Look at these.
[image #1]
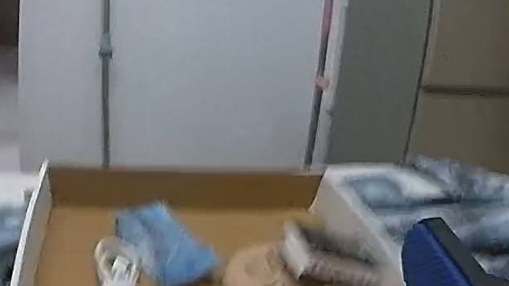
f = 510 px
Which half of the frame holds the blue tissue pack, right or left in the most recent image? left
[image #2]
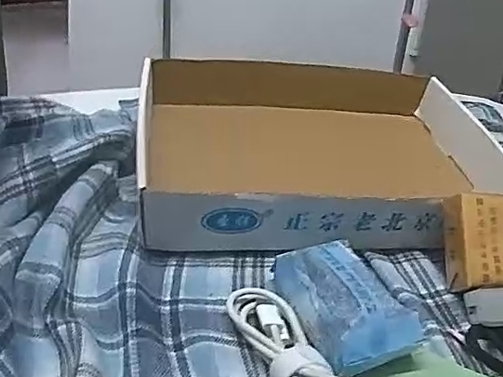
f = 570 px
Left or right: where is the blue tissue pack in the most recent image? right
